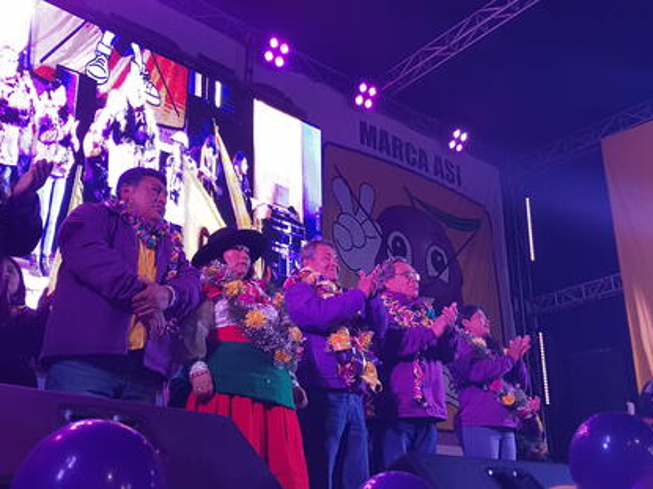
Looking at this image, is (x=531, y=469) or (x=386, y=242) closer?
(x=531, y=469)

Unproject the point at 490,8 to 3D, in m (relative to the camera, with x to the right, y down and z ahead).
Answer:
(1.51, -2.18, 7.14)

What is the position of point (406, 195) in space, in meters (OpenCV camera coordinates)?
(0.81, -0.49, 7.78)

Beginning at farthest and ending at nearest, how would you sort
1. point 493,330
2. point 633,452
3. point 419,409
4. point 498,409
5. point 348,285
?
point 493,330 → point 348,285 → point 498,409 → point 419,409 → point 633,452

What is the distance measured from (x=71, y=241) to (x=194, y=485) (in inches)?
52.3

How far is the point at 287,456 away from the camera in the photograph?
10.2 ft

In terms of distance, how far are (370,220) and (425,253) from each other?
0.76m

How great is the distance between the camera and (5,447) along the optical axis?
65.0 inches

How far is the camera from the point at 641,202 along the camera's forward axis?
26.5 feet

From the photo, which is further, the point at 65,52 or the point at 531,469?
the point at 65,52

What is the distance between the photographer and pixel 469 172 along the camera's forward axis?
8845mm

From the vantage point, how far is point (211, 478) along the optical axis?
189cm

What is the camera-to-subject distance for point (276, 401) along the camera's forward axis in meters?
3.18

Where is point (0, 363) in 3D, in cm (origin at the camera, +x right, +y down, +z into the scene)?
(-139, 51, 329)

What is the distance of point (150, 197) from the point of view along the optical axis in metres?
3.12

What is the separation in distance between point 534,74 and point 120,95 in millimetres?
4753

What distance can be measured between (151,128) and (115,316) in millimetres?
2577

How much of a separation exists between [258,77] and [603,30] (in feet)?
11.1

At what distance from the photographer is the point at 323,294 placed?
3.83m

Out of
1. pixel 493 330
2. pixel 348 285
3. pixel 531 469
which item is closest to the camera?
pixel 531 469

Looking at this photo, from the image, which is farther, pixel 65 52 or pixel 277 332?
pixel 65 52

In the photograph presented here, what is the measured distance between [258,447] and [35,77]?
2800 mm

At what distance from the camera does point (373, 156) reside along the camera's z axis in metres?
7.60
